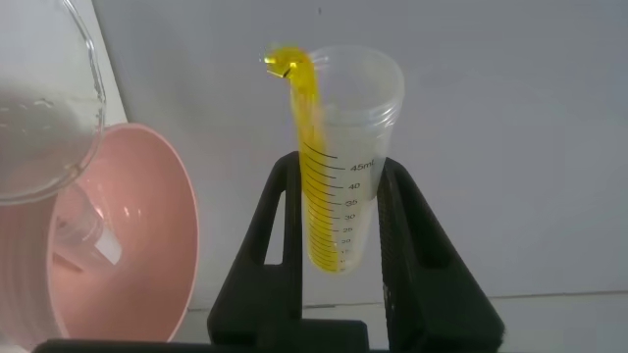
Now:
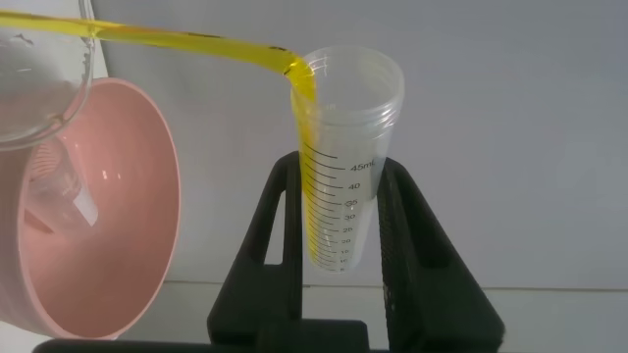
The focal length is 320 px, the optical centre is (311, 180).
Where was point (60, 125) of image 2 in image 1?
[77, 173]
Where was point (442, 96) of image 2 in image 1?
[444, 107]
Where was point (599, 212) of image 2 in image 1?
out of view
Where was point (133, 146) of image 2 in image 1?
[151, 183]
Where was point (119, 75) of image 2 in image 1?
[135, 118]
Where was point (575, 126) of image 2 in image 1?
[588, 124]
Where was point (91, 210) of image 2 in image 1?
[115, 246]
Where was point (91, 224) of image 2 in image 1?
[114, 261]
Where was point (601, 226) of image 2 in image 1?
out of view
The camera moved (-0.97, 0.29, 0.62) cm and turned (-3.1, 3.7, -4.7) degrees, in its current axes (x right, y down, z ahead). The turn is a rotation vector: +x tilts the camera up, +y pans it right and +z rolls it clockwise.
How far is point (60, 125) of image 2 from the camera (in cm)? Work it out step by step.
Same point in image 1: (77, 173)
Lens distortion: small
Without the rotation = (77, 173) rotated by (3.1, -3.7, 4.7) degrees = (45, 134)
Shift in x = 45 - 60 = -15 px
Pixels from centre = 45 - 311 = -266 px
Depth = (focal length · move right - pixels from centre · move ahead) / shift = (320 · (-0.97) - (-266) · 0.62) / (-15) = (-310.4 - (-164.92)) / (-15) = -145.48 / (-15) = 9.7 cm
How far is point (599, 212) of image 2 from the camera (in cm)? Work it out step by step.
Same point in image 1: out of view, so can't triangulate
Depth by eye ≈ 34.5 cm
